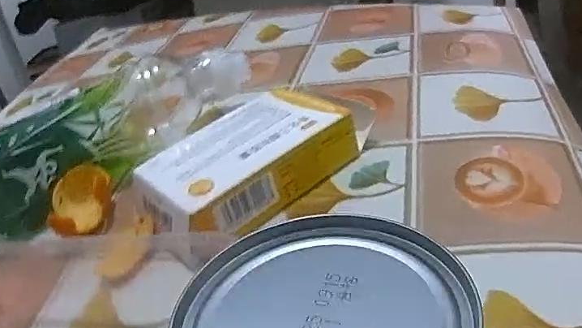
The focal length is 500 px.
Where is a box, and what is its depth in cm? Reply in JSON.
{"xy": [228, 178], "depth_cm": 26.6}
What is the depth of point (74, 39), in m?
1.255
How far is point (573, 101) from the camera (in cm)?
120.7
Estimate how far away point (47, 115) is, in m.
0.308
